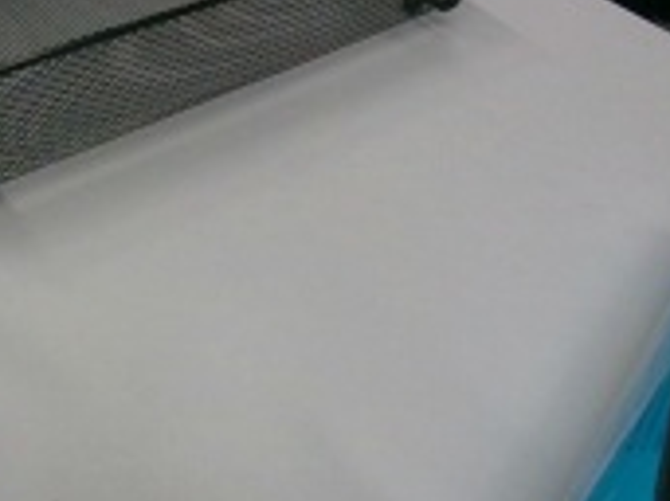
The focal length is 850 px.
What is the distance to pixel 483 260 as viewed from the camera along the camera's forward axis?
346mm

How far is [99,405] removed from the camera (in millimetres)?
257

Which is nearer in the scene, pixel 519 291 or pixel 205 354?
pixel 205 354

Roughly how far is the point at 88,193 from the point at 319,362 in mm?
115

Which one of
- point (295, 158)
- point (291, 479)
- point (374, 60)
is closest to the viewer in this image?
point (291, 479)

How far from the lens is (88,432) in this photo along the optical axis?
248mm

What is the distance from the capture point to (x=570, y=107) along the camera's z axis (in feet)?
1.463

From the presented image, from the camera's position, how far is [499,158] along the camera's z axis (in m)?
0.400

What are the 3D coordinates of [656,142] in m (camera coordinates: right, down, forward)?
(0.152, -0.050, 0.437)

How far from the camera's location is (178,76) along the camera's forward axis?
0.347m

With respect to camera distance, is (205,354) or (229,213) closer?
(205,354)

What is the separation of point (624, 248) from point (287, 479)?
0.624 feet

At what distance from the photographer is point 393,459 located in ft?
0.873

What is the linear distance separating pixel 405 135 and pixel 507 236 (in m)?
0.072

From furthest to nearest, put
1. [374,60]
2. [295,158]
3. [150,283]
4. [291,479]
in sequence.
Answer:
1. [374,60]
2. [295,158]
3. [150,283]
4. [291,479]

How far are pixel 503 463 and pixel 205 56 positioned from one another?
197 mm

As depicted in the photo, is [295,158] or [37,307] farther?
[295,158]

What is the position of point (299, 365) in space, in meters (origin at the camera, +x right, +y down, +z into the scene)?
(-0.012, 0.039, 0.286)

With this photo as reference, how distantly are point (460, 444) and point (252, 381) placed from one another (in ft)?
0.229

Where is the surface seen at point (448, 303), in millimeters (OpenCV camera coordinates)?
(41, 20, 324)

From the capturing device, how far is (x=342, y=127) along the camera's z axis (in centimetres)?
39.4

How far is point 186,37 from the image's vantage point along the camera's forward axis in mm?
333

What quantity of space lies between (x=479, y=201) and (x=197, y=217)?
4.80 inches
